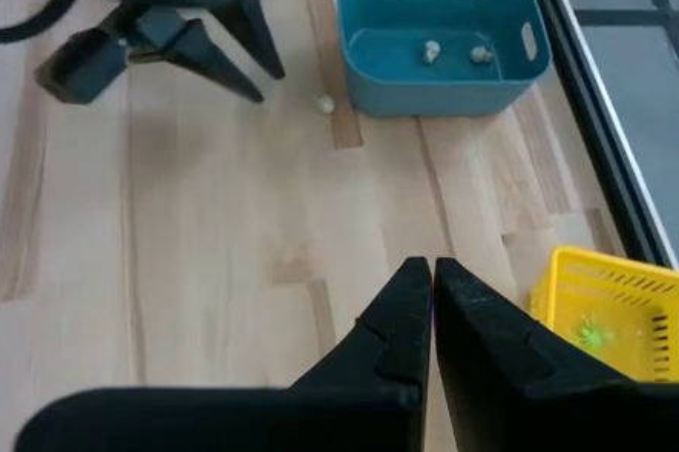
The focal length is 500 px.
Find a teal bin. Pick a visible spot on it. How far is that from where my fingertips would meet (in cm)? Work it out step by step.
Where the fingertips would meet: pixel (441, 287), depth ≈ 10.9 cm
Teal bin: pixel (402, 85), depth ≈ 33.9 cm
Forward = object depth - fingertip depth = 33.9 - 10.9 = 23.0 cm
Right of the fingertips ≈ -0.4 cm
Down from the fingertips ≈ -9.8 cm
Straight-line distance = sqrt(forward^2 + right^2 + down^2) = sqrt(23.0^2 + (-0.4)^2 + (-9.8)^2) = 25.0 cm
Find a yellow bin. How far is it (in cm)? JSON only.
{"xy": [630, 310], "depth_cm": 35.4}
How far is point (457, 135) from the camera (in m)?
0.40
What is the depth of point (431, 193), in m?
0.37
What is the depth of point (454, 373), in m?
0.09
